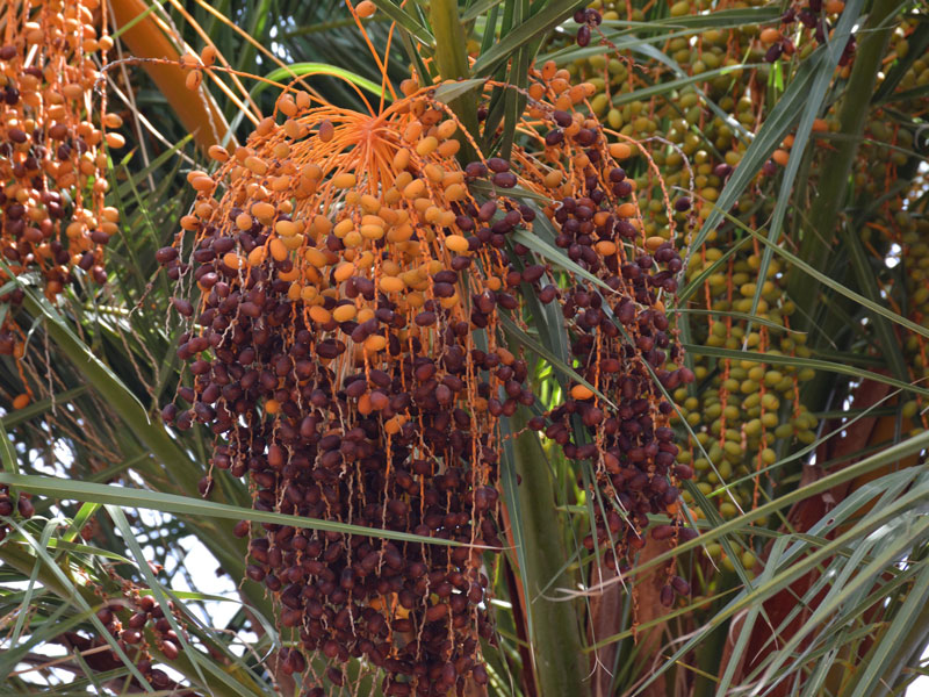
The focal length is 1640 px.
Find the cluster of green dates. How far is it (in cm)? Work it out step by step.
Position in the image: (742, 389)
Endpoints: (735, 515), (744, 254)
Apparent size = sqrt((744 - 735)^2 + (515 - 254)^2) = 261 px
Real size ≈ 28.0 cm
Distance = focal length * real size / apparent size = 1640 * 28.0 / 261 = 175.9 cm
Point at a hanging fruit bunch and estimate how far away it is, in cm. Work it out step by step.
Position in the image: (413, 357)
Endpoints: (386, 691), (441, 96)
Apparent size = sqrt((441 - 386)^2 + (691 - 96)^2) = 598 px
Real size ≈ 49.1 cm
Distance = focal length * real size / apparent size = 1640 * 49.1 / 598 = 134.7 cm
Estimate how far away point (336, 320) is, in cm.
131.3
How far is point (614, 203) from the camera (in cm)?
141.1
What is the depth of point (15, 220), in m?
1.613
